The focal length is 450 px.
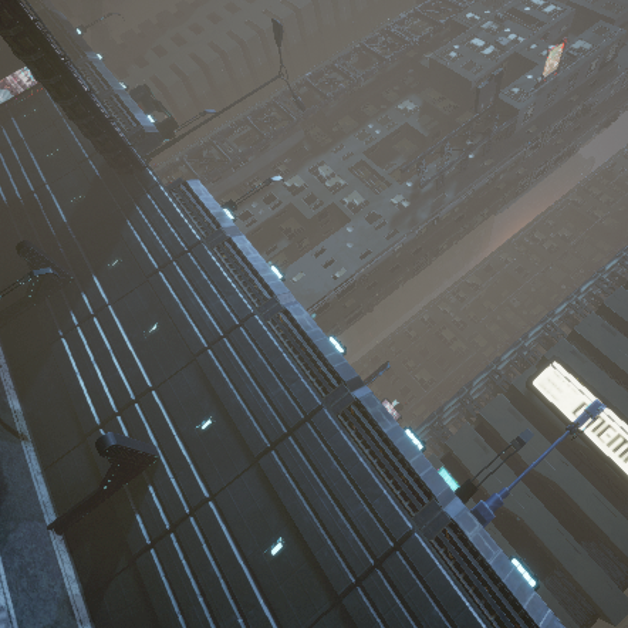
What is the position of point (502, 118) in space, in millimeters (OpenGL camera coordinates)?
(18520, 19236, -41979)

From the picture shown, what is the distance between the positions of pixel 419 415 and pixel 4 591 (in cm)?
4620

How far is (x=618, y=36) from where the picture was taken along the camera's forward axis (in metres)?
40.7

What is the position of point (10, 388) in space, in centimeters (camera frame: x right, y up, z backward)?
(-1523, -360, -2428)

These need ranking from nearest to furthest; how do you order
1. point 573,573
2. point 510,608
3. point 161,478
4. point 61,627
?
point 510,608
point 61,627
point 161,478
point 573,573

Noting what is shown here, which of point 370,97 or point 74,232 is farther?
point 370,97

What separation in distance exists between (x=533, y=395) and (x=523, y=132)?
2671 centimetres

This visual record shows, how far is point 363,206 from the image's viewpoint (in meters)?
42.4

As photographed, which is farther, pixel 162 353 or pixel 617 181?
pixel 617 181

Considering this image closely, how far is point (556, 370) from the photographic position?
96.5 ft

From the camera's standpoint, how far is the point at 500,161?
4112 centimetres

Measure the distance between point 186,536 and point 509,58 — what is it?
48.8 m

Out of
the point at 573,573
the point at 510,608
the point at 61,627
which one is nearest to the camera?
the point at 510,608

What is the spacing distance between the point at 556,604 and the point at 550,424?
31.4 ft

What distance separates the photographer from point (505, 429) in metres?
29.5

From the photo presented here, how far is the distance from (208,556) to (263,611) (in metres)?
2.96

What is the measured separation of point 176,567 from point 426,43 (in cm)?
5306

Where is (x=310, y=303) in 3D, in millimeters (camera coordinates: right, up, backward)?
(-214, 1086, -39163)

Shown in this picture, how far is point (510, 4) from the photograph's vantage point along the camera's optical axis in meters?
45.7

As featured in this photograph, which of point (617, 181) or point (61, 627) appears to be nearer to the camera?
point (61, 627)

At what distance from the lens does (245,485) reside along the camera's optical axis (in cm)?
2026

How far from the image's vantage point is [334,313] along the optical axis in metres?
45.0

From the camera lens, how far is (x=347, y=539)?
60.3 feet
